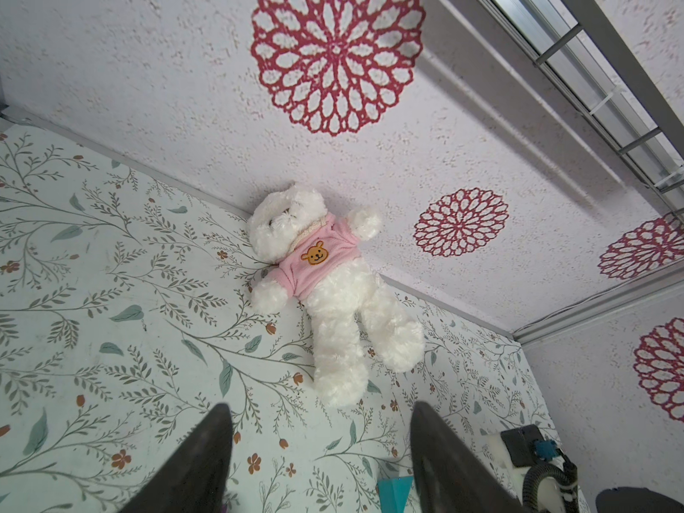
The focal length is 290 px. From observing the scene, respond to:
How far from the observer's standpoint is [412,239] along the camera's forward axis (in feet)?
1.907

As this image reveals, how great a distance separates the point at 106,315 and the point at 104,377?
0.202 ft

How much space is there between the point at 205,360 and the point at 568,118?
57.2 centimetres

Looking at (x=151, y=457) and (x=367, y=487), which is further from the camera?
(x=367, y=487)

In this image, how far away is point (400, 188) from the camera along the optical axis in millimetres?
496

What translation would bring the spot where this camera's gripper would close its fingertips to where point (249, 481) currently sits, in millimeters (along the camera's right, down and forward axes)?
(-92, 172, 203)

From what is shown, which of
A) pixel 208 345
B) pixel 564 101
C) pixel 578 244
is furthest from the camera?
pixel 578 244

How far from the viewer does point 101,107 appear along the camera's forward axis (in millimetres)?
384

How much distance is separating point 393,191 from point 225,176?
284mm

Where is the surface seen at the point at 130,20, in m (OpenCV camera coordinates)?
(-0.247, -0.258, 0.317)

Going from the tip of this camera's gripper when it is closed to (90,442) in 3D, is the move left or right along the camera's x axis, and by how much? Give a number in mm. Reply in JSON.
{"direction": "left", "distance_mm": 219}

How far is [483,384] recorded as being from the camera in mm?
605

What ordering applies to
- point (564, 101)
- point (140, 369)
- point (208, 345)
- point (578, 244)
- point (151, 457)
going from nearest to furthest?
point (151, 457) → point (140, 369) → point (208, 345) → point (564, 101) → point (578, 244)

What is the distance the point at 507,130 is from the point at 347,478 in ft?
1.619

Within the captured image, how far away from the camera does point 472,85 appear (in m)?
0.386

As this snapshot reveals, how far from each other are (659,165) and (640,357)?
42.5 cm

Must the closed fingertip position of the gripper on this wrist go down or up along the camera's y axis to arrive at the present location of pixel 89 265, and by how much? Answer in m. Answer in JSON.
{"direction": "up", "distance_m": 0.040}

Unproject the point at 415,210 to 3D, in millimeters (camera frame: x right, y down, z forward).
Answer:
(132, -78, 531)

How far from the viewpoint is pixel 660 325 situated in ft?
2.071

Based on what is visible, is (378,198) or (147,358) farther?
(378,198)

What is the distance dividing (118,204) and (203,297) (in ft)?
0.540

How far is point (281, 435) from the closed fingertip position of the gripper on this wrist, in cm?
29.3

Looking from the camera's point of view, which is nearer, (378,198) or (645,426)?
(378,198)

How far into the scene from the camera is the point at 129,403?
10.72 inches

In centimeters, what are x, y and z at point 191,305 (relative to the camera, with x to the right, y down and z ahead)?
(-19.3, 5.9, 35.5)

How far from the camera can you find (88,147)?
0.384m

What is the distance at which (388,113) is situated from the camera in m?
0.407
